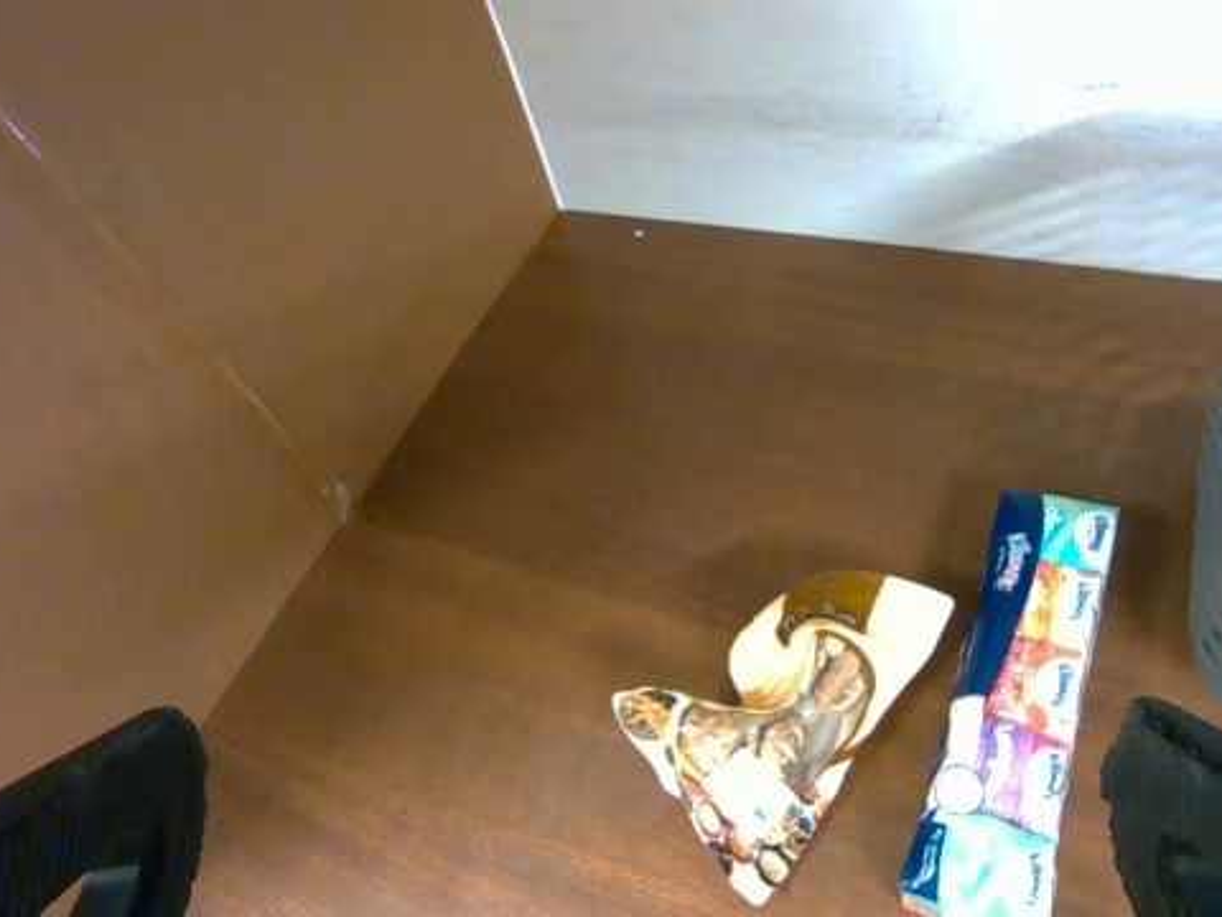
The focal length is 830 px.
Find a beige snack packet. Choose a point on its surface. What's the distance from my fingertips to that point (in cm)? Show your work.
Where the fingertips would meet: pixel (686, 753), depth ≈ 9.5 cm
Beige snack packet: pixel (831, 650), depth ≈ 52.1 cm
Forward = object depth - fingertip depth = 52.1 - 9.5 = 42.6 cm
Right of the fingertips ≈ 8.7 cm
Down from the fingertips ≈ 8.6 cm
Straight-line distance = sqrt(forward^2 + right^2 + down^2) = sqrt(42.6^2 + 8.7^2 + 8.6^2) = 44.3 cm
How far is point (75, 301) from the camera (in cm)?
48.3
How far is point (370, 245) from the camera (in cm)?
68.5
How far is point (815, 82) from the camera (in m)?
0.696
